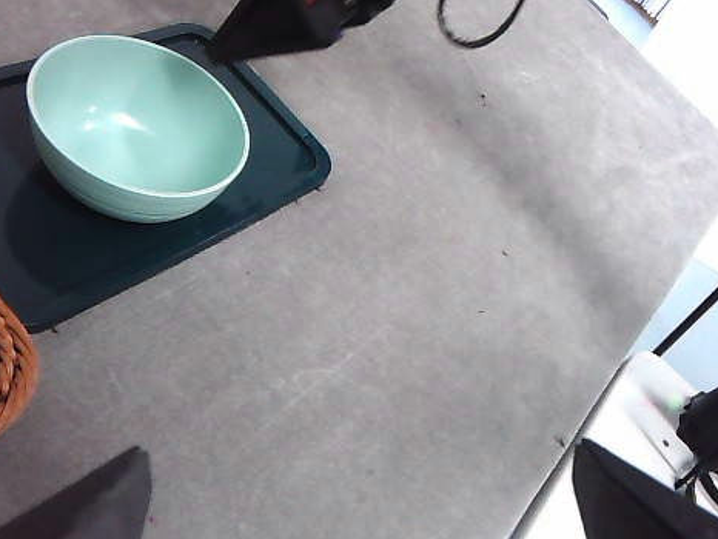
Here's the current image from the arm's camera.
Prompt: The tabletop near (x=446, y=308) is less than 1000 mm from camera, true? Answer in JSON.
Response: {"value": true}

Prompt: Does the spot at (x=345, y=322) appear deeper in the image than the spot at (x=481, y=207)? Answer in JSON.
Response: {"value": false}

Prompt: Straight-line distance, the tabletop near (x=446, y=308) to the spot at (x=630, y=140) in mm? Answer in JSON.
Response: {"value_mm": 408}

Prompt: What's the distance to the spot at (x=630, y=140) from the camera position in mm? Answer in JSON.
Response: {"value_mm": 789}

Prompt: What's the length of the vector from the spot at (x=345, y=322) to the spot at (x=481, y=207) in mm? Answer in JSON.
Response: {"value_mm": 200}

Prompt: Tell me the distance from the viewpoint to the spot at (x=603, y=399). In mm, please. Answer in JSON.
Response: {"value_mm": 531}

